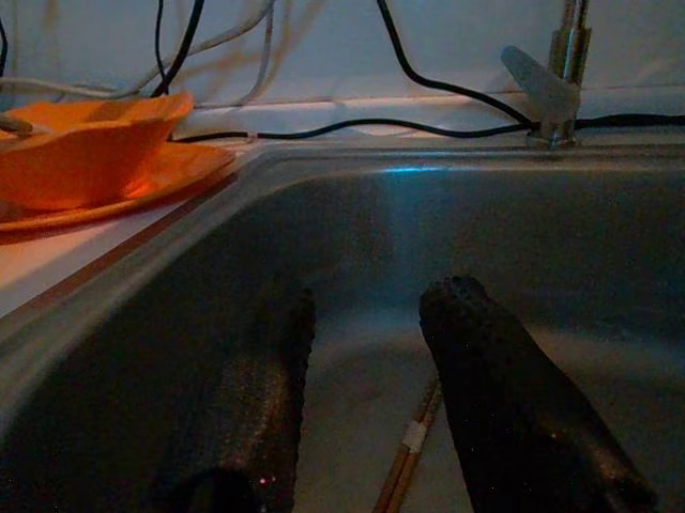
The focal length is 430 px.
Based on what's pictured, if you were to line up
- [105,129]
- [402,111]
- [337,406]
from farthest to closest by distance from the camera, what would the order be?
[402,111], [337,406], [105,129]

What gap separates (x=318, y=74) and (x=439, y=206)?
0.638 ft

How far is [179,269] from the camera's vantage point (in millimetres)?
243

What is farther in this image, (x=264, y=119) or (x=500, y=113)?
(x=264, y=119)

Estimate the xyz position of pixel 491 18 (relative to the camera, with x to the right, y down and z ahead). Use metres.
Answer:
(0.126, -0.198, 0.362)

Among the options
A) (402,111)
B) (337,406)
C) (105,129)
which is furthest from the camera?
(402,111)

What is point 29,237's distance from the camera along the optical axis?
0.861 feet

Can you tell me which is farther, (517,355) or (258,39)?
(258,39)

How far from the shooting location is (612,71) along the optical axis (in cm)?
34.8

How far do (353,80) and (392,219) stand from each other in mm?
161

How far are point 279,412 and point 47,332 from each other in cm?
16.4

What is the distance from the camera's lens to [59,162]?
253 mm

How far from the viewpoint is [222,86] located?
1.492ft

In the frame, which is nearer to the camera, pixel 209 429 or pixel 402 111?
pixel 209 429

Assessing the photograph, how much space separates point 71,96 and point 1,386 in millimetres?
456

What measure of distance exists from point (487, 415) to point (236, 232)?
0.24 meters

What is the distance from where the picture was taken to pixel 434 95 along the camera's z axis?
0.41 meters

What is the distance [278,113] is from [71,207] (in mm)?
224

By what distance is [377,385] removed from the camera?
1.157ft

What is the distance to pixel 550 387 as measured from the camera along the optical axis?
63 millimetres

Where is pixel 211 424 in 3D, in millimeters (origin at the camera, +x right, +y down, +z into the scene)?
(-18, 23, 59)

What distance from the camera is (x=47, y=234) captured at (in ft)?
0.87

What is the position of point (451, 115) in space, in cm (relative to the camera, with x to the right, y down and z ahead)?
(10.1, -12.8, 40.1)
